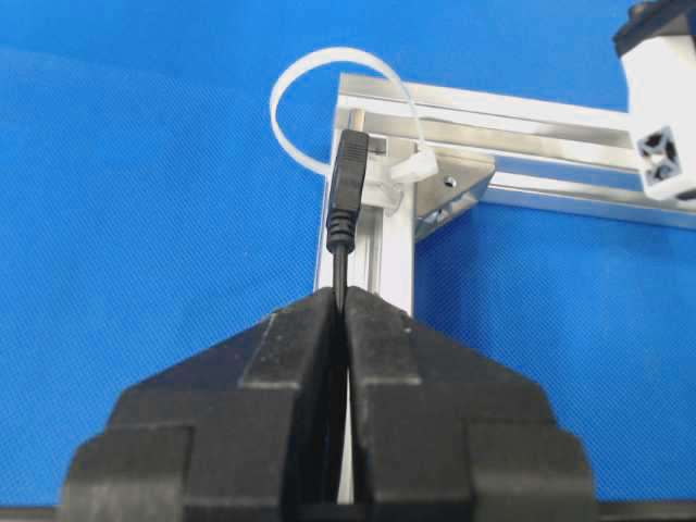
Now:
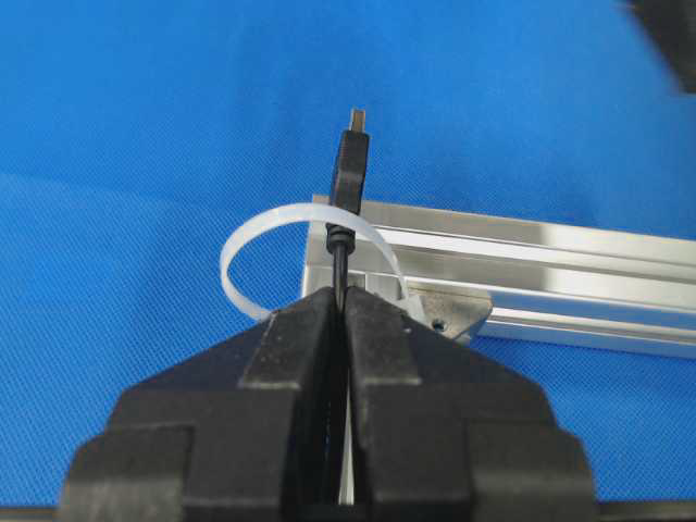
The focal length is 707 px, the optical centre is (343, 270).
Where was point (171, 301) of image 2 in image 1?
[217, 168]
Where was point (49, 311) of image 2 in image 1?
[113, 172]
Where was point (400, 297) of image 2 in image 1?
[416, 151]
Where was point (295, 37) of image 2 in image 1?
out of view
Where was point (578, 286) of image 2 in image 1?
[573, 153]
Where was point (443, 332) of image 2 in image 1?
[453, 189]
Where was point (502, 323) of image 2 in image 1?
[505, 189]
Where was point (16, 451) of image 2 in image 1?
[91, 280]
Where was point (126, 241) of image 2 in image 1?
[177, 118]
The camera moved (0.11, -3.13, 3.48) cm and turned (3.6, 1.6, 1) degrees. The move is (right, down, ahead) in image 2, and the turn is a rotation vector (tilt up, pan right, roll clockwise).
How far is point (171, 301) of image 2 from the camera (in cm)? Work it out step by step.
Same point in image 1: (217, 168)
Lens distortion: small
Without the rotation = (217, 168) rotated by (-3.6, -1.6, -1) degrees = (196, 215)
Shift in y = 215 - 301 = -86 px
Pixels from centre = 215 - 270 = -55 px
Depth = (focal length * move down - pixels from centre * move ahead) / shift = (707 * (-3.13) - (-55) * 3.48) / (-86) = (-2212.91 - (-191.4)) / (-86) = -2021.51 / (-86) = 23.5 cm
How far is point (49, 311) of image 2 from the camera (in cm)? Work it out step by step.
Same point in image 1: (113, 172)
Lens distortion: small
Without the rotation = (113, 172) rotated by (-3.6, -1.6, -1) degrees = (91, 220)
Shift in y = 220 - 311 = -91 px
Pixels from centre = 220 - 270 = -50 px
Depth = (focal length * move down - pixels from centre * move ahead) / shift = (707 * (-3.13) - (-50) * 3.48) / (-91) = (-2212.91 - (-174)) / (-91) = -2038.91 / (-91) = 22.4 cm
